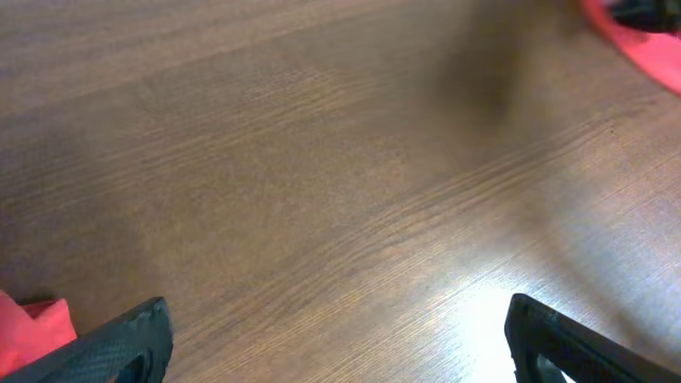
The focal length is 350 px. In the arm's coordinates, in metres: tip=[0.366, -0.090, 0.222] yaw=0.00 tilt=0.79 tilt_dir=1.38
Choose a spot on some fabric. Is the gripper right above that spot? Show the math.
Fabric: at (36, 328)
Going straight down, the gripper lands at: (292, 307)
Offset right in the image ≈ -0.171 m
Offset up in the image ≈ -0.014 m
Image right, in the arm's axes = (cos(yaw), sin(yaw)) = (cos(0.00), sin(0.00)) = (1.000, 0.000)
Image up, in the arm's axes = (-sin(yaw), cos(yaw)) = (0.000, 1.000)
Move = offset right × image right + offset up × image up = -0.171 × (1.000, 0.000) + (-0.014) × (0.000, 1.000) = (-0.171, -0.014) m
Goal = tip + move = (0.366, -0.090) + (-0.171, -0.014) = (0.195, -0.104) m
Length of the move = √((-0.171)² + (-0.014)²) = 0.172 m
Lined up (within 0.02 m)? 0.172 ≥ 0.02, so no
